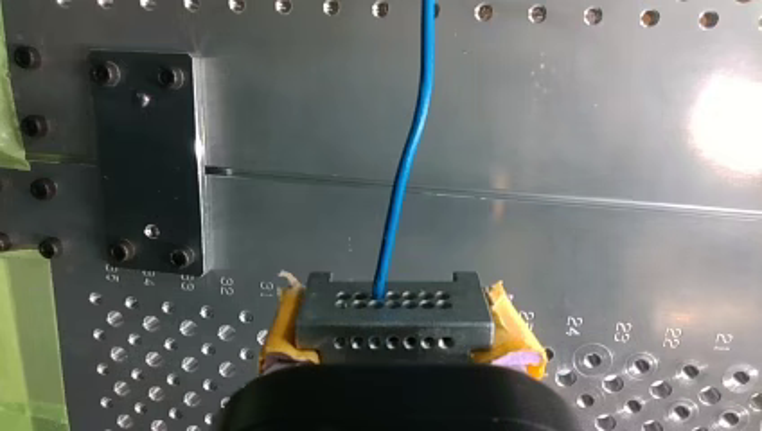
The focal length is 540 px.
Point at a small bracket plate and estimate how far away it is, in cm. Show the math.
Pixel: (144, 101)
Edge pixels: (140, 53), (155, 270)
Span in pixels = √((155 - 140)² + (270 - 53)²) = 218 px
Real span ≈ 9.8 cm
Depth = focal length · real span / span in pixels = 540 · 9.8 / 218 = 24.3 cm
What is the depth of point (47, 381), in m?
0.294
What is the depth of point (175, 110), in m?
0.234
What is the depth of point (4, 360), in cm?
29.4
